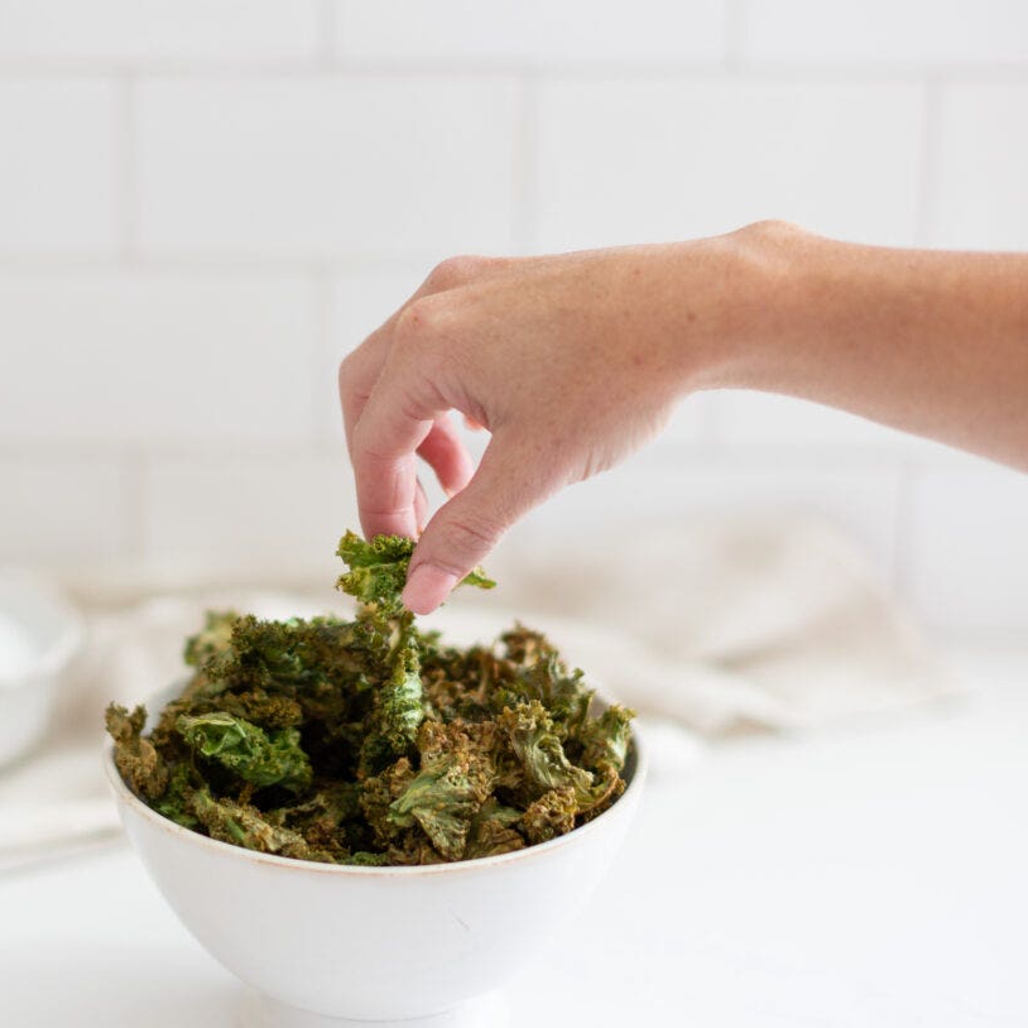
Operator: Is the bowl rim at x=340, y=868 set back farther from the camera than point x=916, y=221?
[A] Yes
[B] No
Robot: B
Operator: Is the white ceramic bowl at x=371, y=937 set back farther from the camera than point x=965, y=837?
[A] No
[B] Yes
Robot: A
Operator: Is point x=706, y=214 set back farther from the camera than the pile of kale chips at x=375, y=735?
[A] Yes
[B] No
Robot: A
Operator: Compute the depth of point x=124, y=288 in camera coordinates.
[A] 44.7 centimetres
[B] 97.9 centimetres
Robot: B
